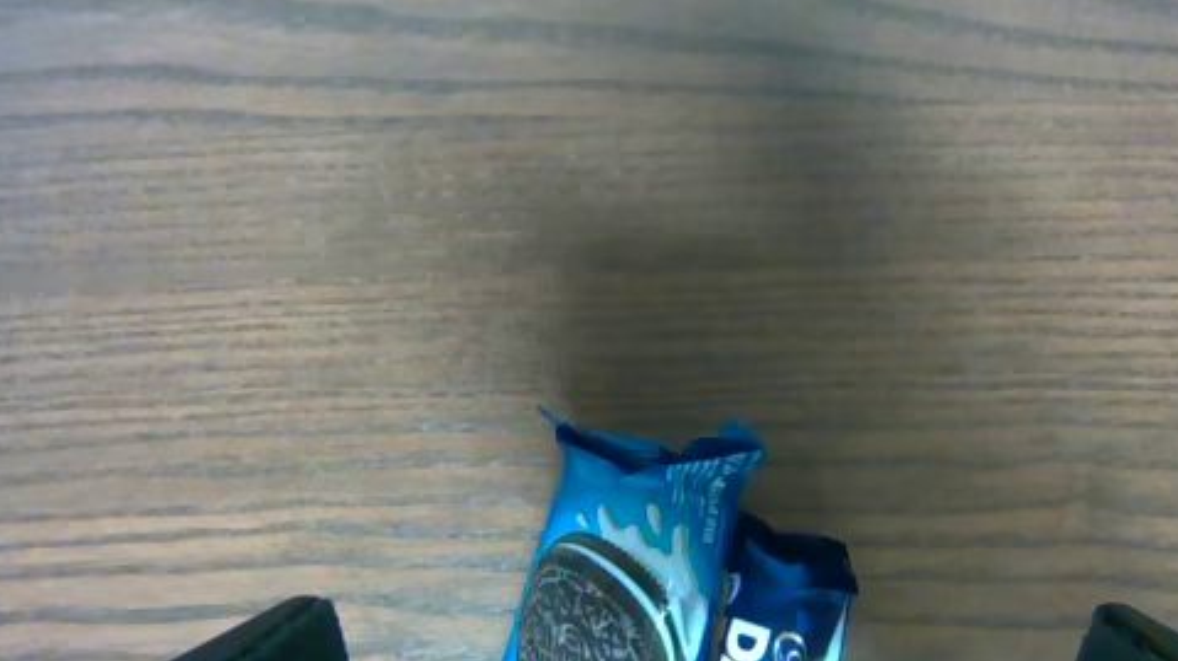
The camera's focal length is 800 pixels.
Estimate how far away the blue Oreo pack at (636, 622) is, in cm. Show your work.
Physical size ≈ 4.2 cm
Endpoints: (525, 595), (708, 640)
Size in the image = √((708 - 525)² + (640 - 595)²) = 188 px
Distance = focal length · physical size / size in the image = 800 · 4.2 / 188 = 17.9 cm
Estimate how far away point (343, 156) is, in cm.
23.5
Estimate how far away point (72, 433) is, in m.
0.217
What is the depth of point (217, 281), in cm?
22.6
